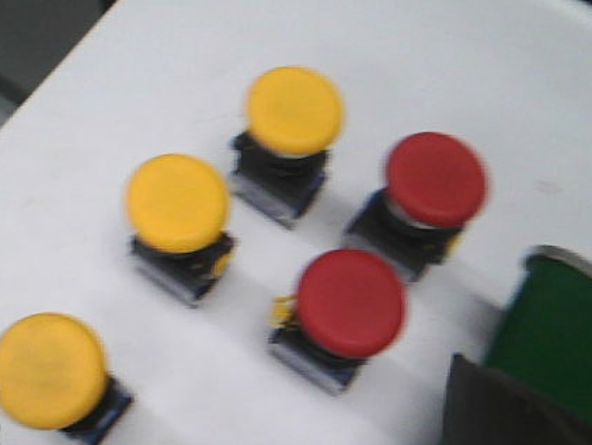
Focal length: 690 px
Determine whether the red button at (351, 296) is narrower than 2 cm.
no
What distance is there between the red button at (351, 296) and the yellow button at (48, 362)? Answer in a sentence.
It's about 10.1 cm.
